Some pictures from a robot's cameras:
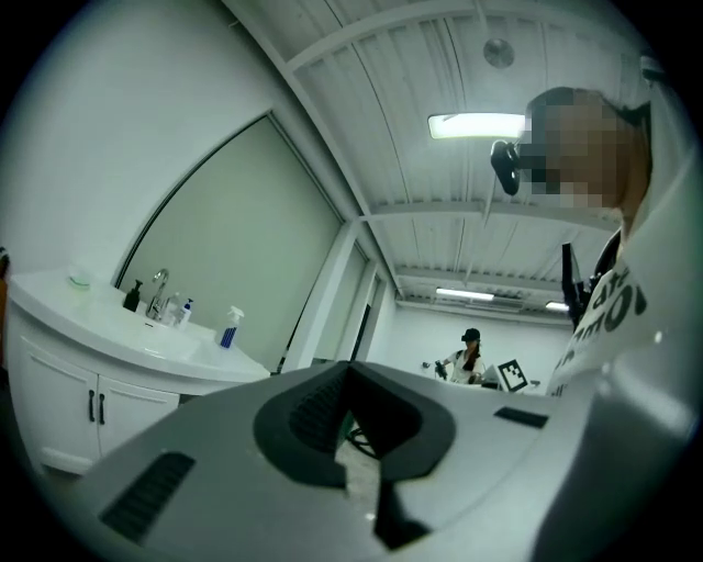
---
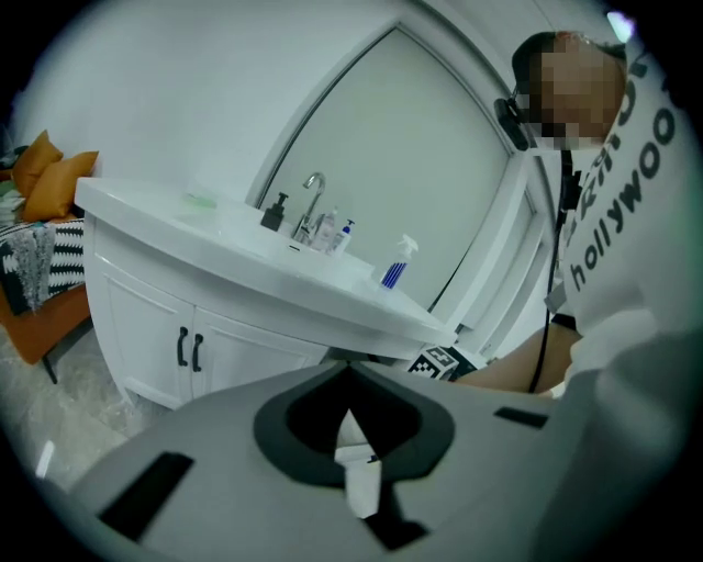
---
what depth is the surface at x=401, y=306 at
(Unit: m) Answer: The z-distance from the camera to the surface at x=401, y=306 is 0.52 m.
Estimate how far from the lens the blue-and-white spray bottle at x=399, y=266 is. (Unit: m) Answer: The camera is separated from the blue-and-white spray bottle at x=399, y=266 by 0.69 m.
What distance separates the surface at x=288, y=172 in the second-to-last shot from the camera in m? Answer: The surface at x=288, y=172 in the second-to-last shot has a depth from the camera of 1.40 m.
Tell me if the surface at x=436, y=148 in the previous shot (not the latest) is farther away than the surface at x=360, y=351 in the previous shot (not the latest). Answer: no
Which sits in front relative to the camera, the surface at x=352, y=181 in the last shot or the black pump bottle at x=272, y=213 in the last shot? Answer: Between the surface at x=352, y=181 in the last shot and the black pump bottle at x=272, y=213 in the last shot, the one that comes first in depth is the black pump bottle at x=272, y=213 in the last shot.
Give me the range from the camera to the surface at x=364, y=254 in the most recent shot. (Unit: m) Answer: The camera is separated from the surface at x=364, y=254 in the most recent shot by 1.03 m.
